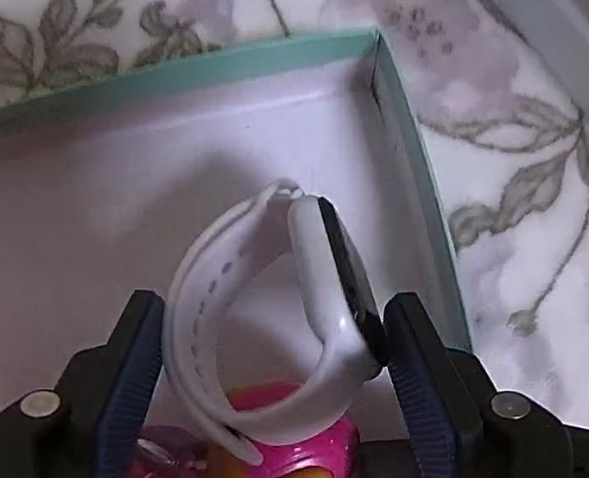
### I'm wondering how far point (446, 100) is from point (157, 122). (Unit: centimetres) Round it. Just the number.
10

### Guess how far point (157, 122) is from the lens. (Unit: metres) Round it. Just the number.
0.17

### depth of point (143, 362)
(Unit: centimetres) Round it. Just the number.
10

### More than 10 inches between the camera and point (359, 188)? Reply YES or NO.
NO

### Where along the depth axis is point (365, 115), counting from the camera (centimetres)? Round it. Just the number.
17

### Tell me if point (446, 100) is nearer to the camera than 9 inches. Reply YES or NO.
YES

